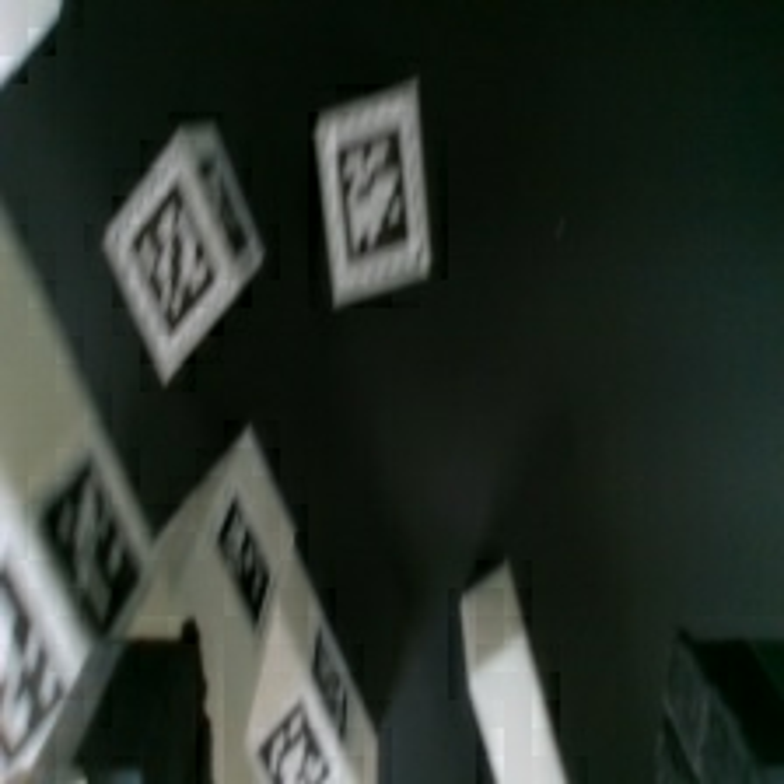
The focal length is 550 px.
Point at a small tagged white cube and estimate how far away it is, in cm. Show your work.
Position in the image: (372, 173)
Endpoints: (324, 197), (425, 190)
Size in the image = sqrt((425 - 324)^2 + (197 - 190)^2) = 101 px
Physical size ≈ 3.1 cm
Distance = focal length * physical size / size in the image = 550 * 3.1 / 101 = 16.9 cm
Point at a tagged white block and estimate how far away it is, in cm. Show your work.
Position in the image: (512, 719)
Endpoints: (469, 690), (533, 673)
Size in the image = sqrt((533 - 469)^2 + (690 - 673)^2) = 66 px
Physical size ≈ 2.3 cm
Distance = focal length * physical size / size in the image = 550 * 2.3 / 66 = 19.2 cm
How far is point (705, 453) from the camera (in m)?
0.213
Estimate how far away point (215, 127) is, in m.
0.195
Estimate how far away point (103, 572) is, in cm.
12.7
